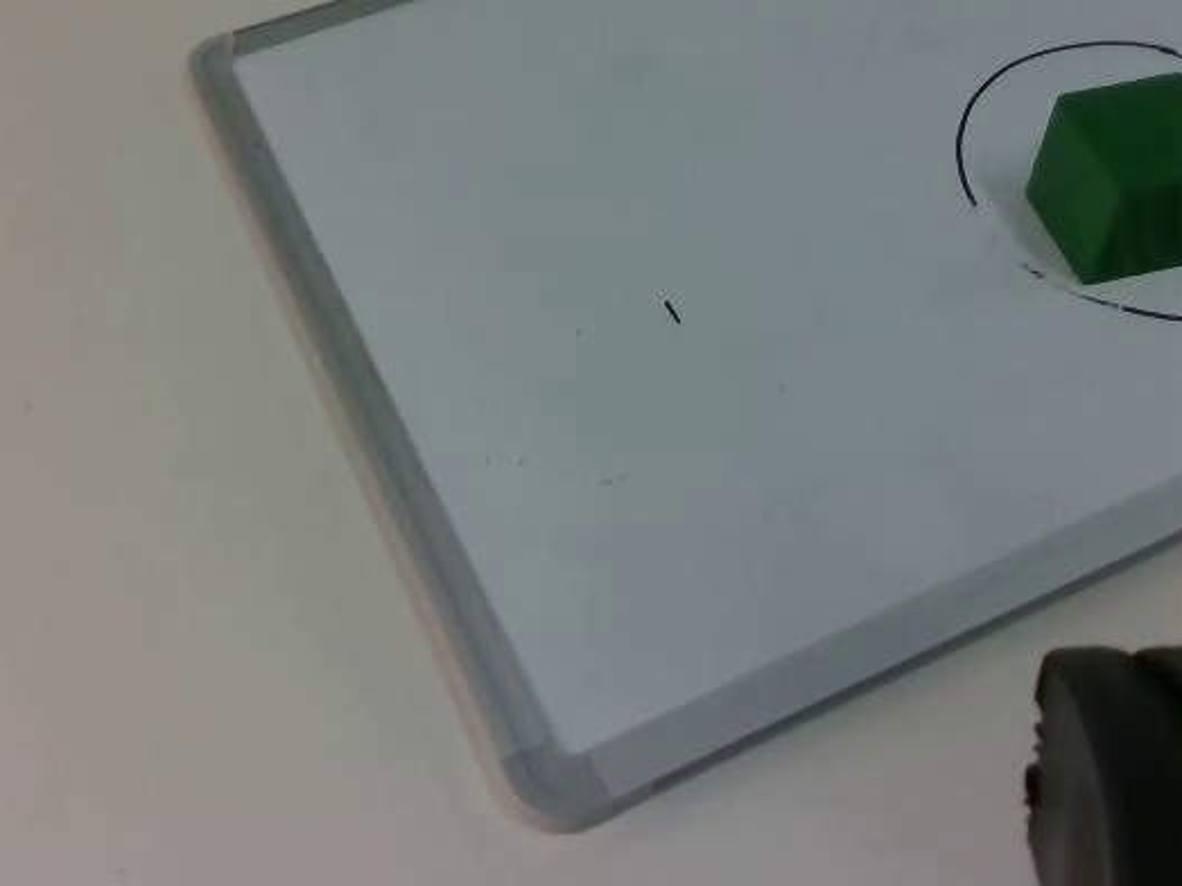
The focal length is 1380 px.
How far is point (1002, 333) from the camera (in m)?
0.498
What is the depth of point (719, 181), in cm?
55.5
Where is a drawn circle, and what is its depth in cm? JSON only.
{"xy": [1101, 44], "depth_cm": 59.8}
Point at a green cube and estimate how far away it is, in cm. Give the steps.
Location: (1142, 172)
Edge pixels: (1122, 85), (1158, 269)
Span in pixels = sqrt((1158 - 1122)^2 + (269 - 85)^2) = 187 px
True span: about 6.8 cm
Depth = focal length * true span / span in pixels = 1380 * 6.8 / 187 = 50.2 cm
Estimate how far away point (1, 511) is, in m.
0.467
